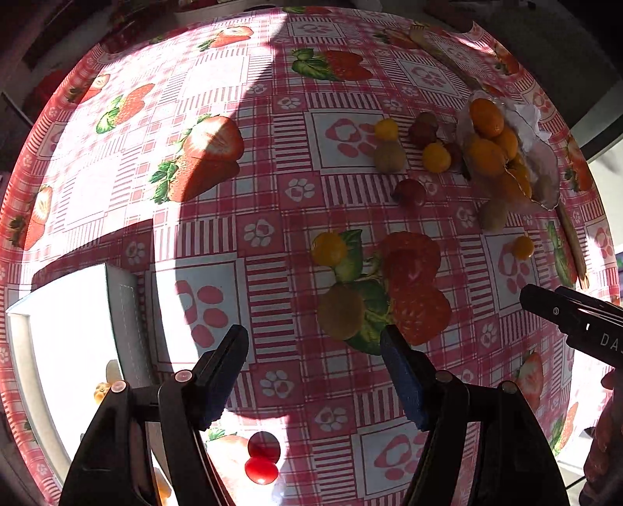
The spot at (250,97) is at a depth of 17.4 centimetres.
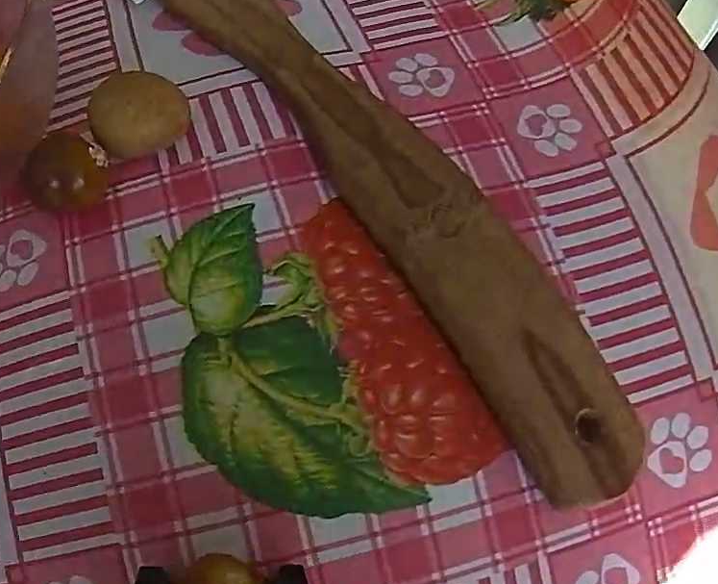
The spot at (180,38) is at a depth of 17.5 centimetres.
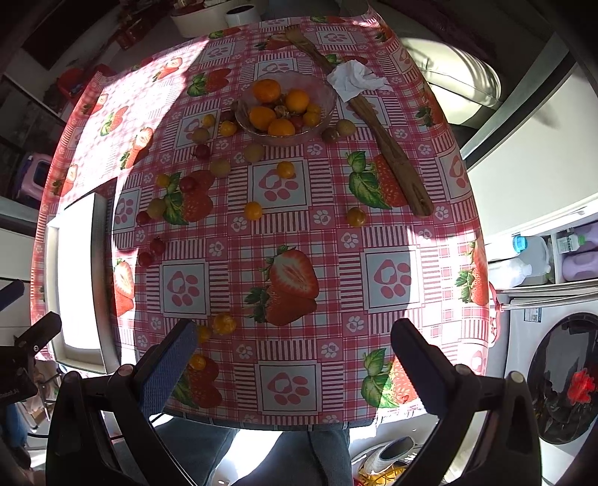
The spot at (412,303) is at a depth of 23.7 centimetres.
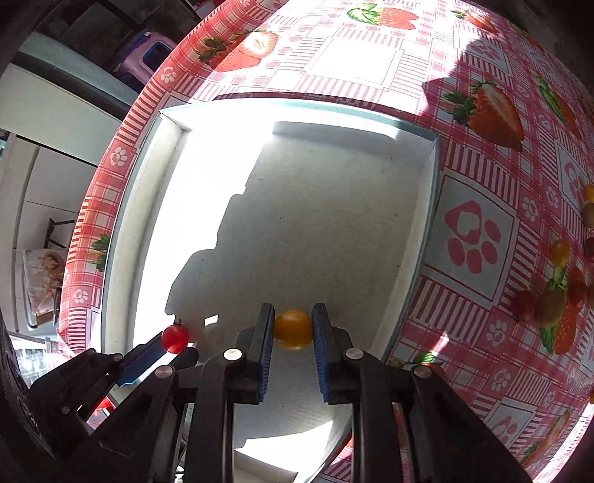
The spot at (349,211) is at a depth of 13.0 centimetres.
